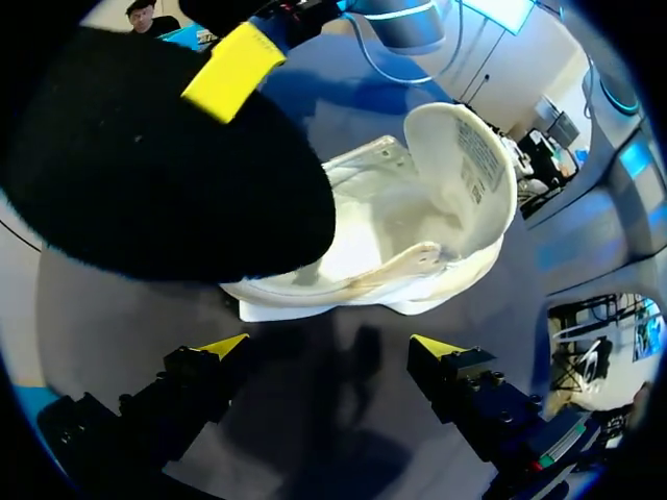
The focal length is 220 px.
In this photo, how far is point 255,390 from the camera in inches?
6.36

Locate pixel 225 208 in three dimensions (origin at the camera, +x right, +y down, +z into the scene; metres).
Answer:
(-0.031, -0.014, 0.059)

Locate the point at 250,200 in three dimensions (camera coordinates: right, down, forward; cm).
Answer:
(-2.7, -1.8, 6.7)

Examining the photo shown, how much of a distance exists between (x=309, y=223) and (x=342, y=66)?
0.509m

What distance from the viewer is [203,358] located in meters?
0.064

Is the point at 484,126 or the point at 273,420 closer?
the point at 484,126

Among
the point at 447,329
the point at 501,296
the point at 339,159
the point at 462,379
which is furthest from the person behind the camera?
the point at 501,296

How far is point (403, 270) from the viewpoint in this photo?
0.108 m

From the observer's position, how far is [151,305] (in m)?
0.166

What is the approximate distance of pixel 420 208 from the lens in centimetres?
16.8

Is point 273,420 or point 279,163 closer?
point 279,163

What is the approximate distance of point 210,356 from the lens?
0.067 metres

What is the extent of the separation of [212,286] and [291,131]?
0.158m

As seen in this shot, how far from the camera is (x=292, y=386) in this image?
0.168 metres

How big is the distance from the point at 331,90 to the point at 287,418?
0.477 m

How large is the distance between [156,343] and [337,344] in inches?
7.18

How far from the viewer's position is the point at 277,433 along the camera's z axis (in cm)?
14.9
